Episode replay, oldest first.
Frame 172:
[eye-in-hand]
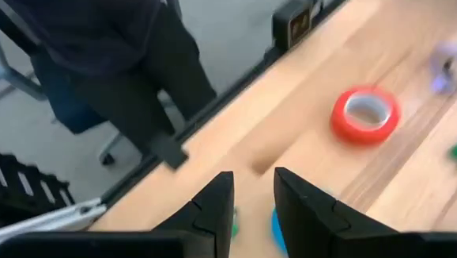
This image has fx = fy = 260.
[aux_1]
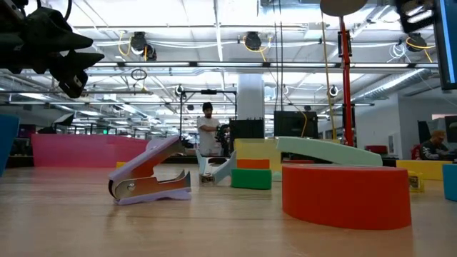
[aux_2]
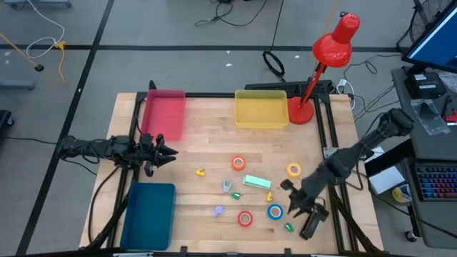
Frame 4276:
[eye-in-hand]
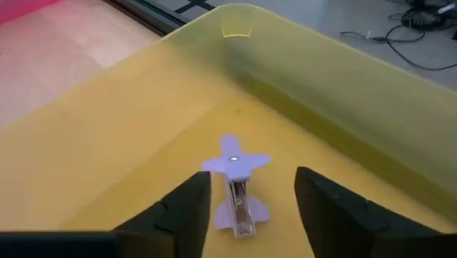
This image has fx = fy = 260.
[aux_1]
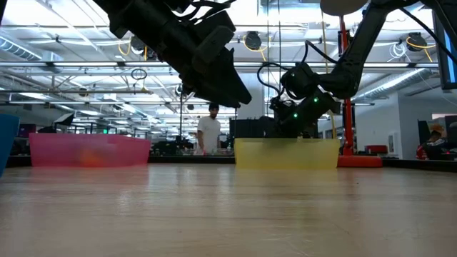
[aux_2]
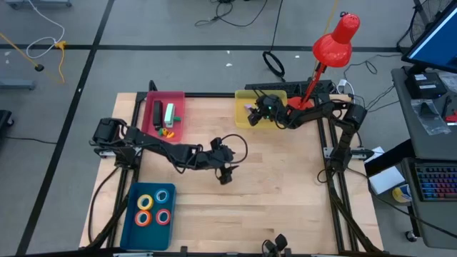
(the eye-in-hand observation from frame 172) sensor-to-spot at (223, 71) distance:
53 inches
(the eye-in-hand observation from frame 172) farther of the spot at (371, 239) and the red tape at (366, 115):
the red tape at (366, 115)
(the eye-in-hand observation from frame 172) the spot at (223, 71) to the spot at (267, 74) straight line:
42 inches
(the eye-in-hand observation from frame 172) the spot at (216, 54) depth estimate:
56 inches
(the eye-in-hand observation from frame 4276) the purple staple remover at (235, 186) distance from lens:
5 inches
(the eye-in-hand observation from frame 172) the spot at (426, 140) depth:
10 inches
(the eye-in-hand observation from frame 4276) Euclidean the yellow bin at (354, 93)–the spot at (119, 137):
5 inches
